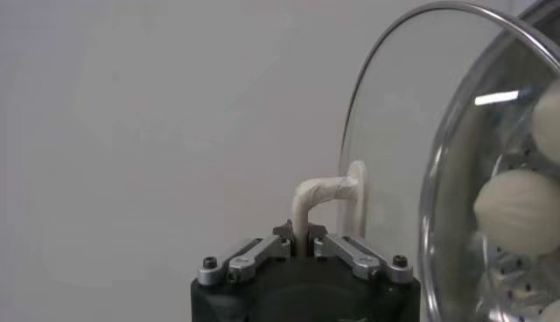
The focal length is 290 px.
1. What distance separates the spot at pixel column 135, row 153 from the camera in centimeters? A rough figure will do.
53
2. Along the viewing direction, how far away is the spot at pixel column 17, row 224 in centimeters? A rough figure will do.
51
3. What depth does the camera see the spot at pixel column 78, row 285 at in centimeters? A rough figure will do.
50
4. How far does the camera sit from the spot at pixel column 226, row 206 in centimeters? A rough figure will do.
53
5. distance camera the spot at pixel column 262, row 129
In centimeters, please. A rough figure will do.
56
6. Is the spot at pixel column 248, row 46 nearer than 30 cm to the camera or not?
No.
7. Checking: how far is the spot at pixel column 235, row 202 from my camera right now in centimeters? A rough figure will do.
53
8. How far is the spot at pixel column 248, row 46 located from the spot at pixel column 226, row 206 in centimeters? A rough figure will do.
32
